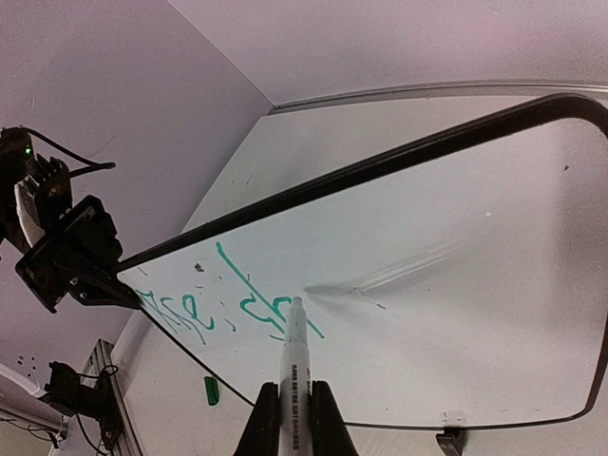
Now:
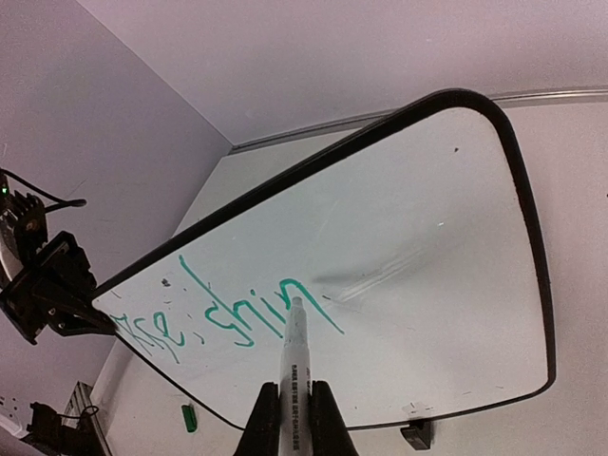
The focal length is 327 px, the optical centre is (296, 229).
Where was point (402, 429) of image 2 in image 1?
[437, 435]
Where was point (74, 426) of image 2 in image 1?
[92, 385]
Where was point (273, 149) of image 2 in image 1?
[316, 113]
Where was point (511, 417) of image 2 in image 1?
[542, 436]
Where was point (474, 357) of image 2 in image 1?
[526, 381]
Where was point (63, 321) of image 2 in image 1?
[85, 291]
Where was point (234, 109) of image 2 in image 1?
[276, 68]
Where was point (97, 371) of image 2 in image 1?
[119, 329]
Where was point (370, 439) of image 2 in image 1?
[400, 439]
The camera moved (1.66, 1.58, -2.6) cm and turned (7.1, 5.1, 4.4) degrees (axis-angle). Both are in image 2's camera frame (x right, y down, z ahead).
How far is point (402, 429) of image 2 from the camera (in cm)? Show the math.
Match in image 1: (437, 435)
Lens distortion: too large to triangulate
Depth by eye ≈ 20.5 cm
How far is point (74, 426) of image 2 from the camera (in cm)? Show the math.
Match in image 1: (92, 385)
Lens distortion: too large to triangulate
Depth by eye ≈ 51.2 cm
